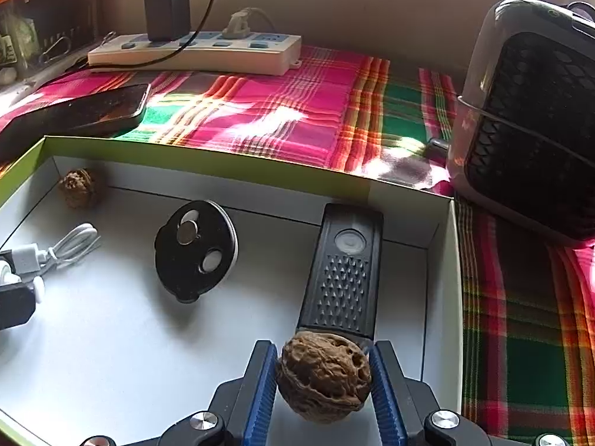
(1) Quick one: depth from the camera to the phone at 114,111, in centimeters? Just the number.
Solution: 24.0
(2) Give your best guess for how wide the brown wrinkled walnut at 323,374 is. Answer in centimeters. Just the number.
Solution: 2.9
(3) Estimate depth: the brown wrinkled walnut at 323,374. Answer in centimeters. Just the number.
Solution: 10.3
